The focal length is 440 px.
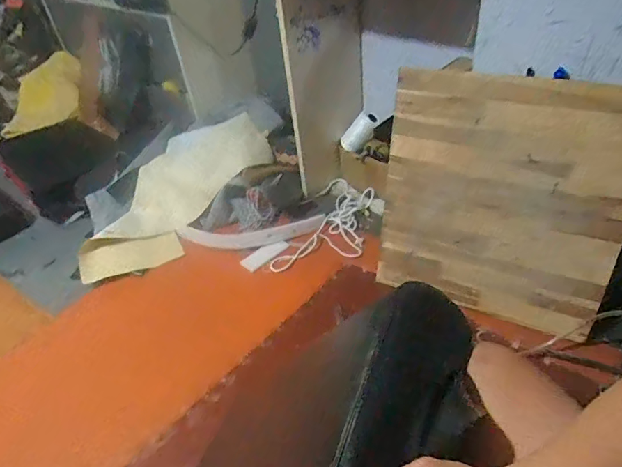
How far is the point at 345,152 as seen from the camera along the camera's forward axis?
1295 mm

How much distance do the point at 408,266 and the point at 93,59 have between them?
1408 mm

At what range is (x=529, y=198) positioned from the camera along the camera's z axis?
0.856 metres

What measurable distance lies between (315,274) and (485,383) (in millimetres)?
719

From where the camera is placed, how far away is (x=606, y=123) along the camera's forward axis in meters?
0.750

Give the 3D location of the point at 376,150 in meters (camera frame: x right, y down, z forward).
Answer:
(0.187, -0.235, 1.238)

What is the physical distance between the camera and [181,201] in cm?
139.2

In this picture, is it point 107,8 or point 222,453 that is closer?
point 222,453

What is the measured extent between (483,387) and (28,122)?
7.248ft

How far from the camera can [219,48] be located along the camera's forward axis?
1382 millimetres

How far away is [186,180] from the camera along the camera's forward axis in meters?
1.404

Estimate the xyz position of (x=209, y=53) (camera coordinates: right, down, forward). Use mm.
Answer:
(-324, -575, 1412)

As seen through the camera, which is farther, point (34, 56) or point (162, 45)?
point (34, 56)

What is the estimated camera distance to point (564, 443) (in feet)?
1.122

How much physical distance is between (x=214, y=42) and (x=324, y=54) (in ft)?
1.201

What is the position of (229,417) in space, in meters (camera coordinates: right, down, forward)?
(-0.162, 0.369, 0.884)

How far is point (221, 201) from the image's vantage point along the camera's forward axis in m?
1.287

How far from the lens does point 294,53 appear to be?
3.602 feet

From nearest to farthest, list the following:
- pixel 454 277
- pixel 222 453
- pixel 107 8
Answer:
pixel 222 453
pixel 454 277
pixel 107 8

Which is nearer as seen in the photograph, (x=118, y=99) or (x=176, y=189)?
(x=176, y=189)

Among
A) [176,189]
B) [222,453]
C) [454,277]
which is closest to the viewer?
[222,453]

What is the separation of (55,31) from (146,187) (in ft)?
3.625

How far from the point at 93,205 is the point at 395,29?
1037 millimetres
